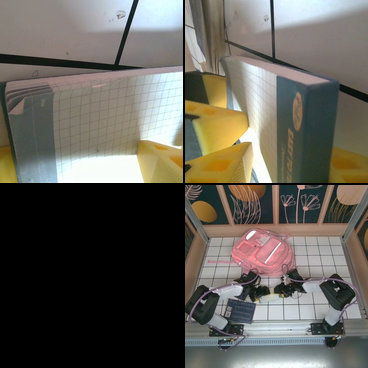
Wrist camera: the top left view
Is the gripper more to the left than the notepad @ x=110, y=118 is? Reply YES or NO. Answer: YES
